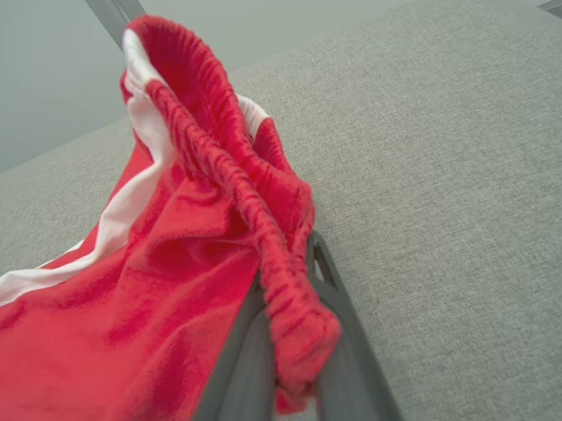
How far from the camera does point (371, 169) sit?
0.19m

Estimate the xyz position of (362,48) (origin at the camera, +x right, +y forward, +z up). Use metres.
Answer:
(0.071, 0.279, 0.140)

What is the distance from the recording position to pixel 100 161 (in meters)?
0.29

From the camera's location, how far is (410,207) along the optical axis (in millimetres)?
172

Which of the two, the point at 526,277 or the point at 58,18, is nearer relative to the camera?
the point at 526,277

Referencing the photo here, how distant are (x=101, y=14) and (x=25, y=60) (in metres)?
0.16

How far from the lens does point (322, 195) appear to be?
0.19 metres

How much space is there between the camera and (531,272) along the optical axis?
0.14 meters

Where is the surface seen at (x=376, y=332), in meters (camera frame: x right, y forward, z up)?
(0.043, 0.143, -0.055)

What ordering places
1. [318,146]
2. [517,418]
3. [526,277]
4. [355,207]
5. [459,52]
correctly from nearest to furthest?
[517,418] < [526,277] < [355,207] < [318,146] < [459,52]

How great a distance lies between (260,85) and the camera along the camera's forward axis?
0.29 meters

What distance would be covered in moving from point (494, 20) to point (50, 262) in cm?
38.0

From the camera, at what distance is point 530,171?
0.545 ft

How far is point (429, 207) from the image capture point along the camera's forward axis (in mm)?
170

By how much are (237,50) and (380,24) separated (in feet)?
1.25

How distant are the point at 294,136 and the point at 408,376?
0.16 metres

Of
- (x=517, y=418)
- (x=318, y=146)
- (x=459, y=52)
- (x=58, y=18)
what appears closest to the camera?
(x=517, y=418)

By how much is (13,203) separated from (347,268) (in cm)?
31.4

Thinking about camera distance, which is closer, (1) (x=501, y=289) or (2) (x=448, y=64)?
(1) (x=501, y=289)

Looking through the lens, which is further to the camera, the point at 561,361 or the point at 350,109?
the point at 350,109

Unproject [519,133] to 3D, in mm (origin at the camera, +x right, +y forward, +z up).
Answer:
(137, 181, 44)

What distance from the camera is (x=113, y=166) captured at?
0.902 feet

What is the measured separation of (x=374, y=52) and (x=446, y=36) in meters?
0.06
